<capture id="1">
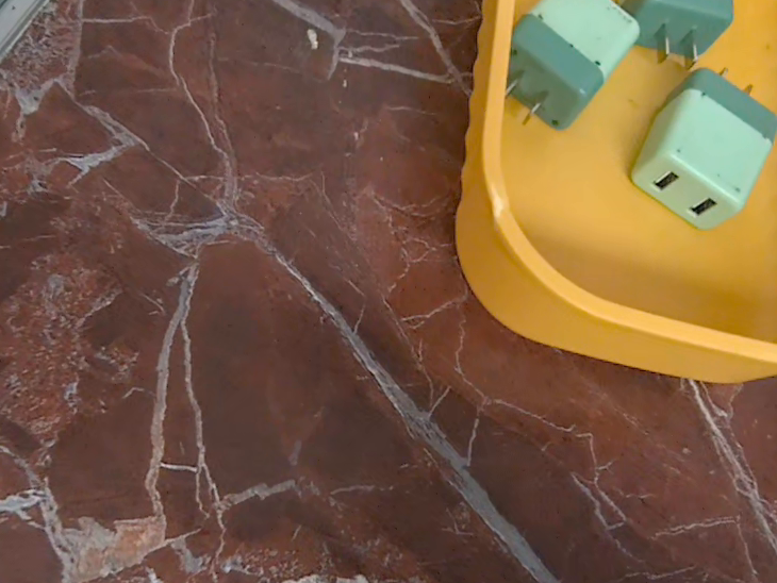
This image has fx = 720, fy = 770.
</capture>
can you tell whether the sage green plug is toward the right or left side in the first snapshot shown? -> right
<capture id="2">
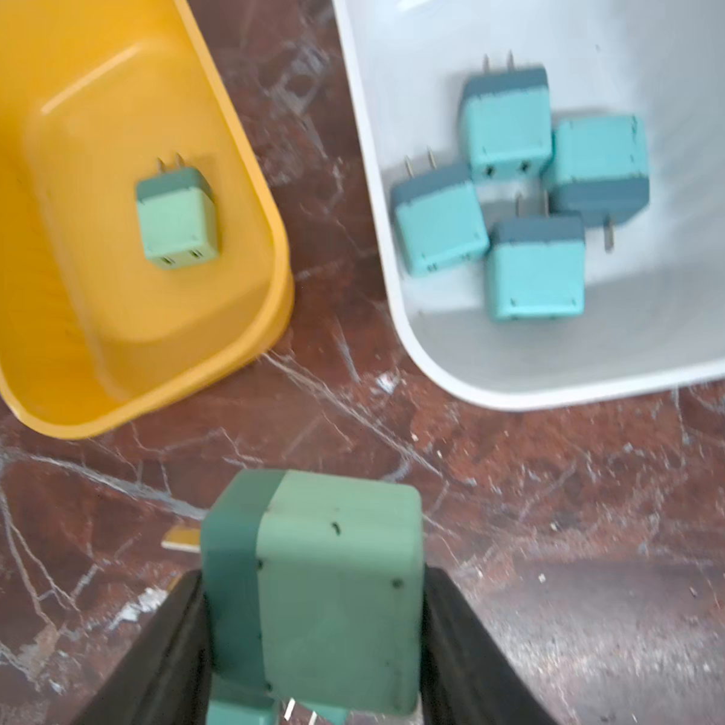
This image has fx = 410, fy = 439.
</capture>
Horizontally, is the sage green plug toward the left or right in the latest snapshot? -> left
